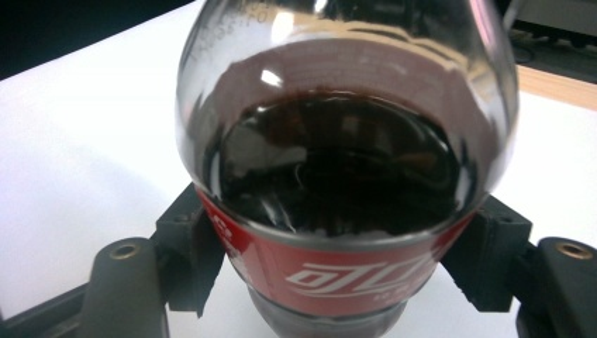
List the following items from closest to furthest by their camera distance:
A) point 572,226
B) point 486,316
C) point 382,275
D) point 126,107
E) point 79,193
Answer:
point 382,275, point 486,316, point 572,226, point 79,193, point 126,107

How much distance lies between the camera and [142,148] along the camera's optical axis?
27.4 centimetres

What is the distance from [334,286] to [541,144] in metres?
0.28

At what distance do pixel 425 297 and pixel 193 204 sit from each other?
152 millimetres

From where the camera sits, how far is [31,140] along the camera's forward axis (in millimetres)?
290

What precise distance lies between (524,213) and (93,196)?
31.9cm

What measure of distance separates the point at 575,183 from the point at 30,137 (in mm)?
469

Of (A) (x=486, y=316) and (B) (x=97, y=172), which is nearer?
(A) (x=486, y=316)

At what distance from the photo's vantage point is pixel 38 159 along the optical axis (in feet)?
0.89

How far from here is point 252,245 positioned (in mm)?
61

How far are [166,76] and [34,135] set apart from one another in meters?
0.14

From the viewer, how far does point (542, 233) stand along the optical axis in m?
0.20

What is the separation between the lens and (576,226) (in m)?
0.20

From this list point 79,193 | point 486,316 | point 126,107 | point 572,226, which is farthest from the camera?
point 126,107

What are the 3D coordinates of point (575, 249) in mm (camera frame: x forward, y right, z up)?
(67, 61, -18)

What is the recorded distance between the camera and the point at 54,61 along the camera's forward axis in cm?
39.3

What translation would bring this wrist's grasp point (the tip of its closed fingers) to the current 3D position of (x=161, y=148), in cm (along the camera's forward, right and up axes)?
(16.0, -13.1, 2.7)

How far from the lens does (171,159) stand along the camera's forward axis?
0.26 meters

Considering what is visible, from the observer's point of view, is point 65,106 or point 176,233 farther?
point 65,106

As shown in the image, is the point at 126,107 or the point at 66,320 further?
the point at 126,107

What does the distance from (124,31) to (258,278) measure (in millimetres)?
505

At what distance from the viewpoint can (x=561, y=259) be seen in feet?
0.21

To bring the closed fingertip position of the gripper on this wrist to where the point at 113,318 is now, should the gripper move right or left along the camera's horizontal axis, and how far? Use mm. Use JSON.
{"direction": "left", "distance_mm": 40}

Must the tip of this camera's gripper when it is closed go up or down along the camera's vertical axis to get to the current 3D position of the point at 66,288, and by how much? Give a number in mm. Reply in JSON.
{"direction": "down", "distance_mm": 66}

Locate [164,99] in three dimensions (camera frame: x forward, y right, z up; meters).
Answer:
(0.325, -0.142, 0.075)

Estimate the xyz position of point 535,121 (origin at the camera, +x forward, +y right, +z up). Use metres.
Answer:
(0.272, 0.214, 0.043)

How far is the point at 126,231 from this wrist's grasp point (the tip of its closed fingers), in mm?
171
